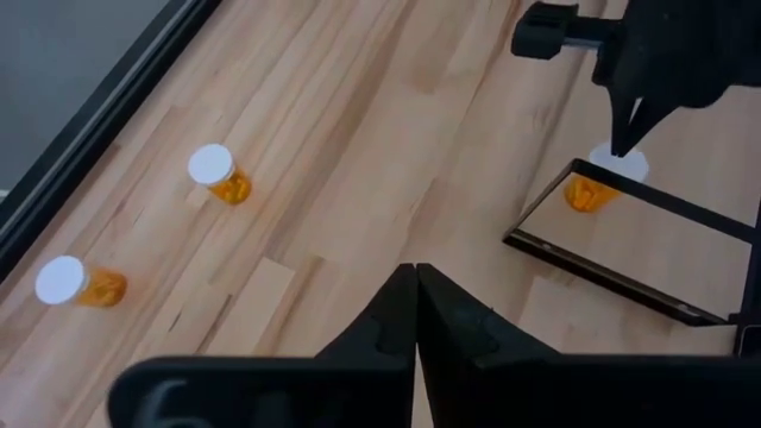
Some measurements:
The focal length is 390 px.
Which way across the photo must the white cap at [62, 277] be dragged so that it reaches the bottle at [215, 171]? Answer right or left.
right
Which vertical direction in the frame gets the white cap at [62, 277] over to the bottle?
up
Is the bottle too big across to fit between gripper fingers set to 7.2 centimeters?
No.
